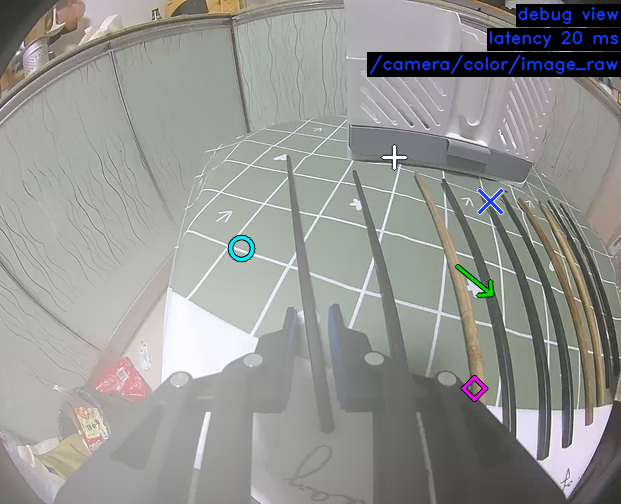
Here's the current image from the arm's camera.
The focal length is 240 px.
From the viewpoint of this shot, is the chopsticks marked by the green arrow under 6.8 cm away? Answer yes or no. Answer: No.
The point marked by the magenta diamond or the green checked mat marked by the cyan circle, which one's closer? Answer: The point marked by the magenta diamond is nearer.
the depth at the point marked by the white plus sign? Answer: About 22.0 cm.
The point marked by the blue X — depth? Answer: Roughly 18.5 cm from the viewpoint.
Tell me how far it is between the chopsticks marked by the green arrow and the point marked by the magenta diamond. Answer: Somewhere around 6.5 cm.
